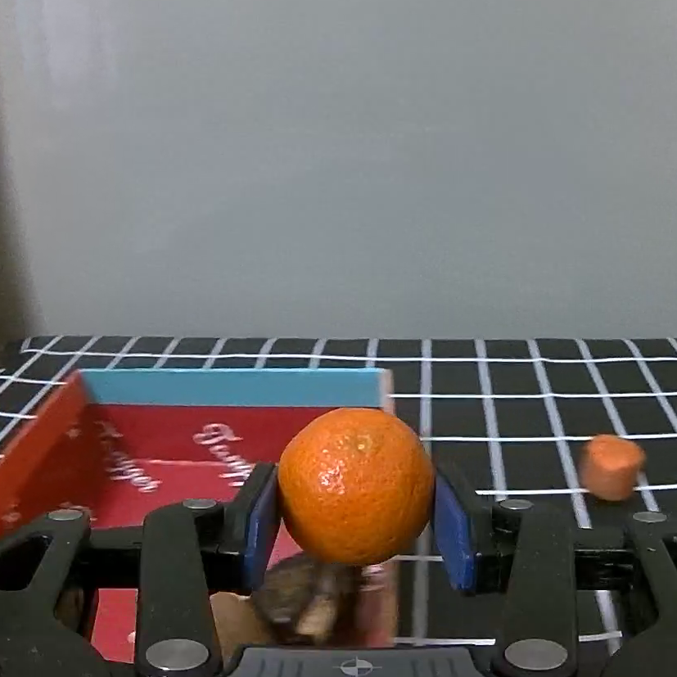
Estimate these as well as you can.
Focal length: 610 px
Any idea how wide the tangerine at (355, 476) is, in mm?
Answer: 34 millimeters
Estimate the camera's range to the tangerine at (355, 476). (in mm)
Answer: 123 millimeters
